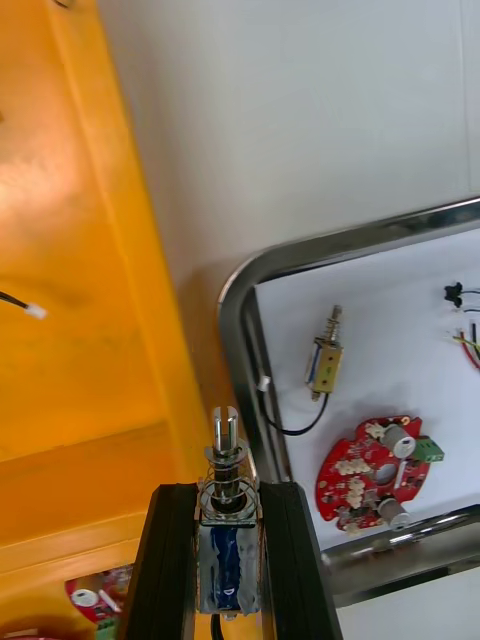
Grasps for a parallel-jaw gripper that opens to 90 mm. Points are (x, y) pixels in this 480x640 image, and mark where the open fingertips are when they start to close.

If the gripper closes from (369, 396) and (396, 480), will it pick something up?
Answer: Yes

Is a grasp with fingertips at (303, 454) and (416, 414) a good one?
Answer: Yes

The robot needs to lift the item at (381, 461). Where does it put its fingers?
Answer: [[308, 453], [407, 501]]

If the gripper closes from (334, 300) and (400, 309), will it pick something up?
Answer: No

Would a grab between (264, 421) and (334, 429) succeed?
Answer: No

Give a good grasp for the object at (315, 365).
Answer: [[296, 346], [350, 360]]

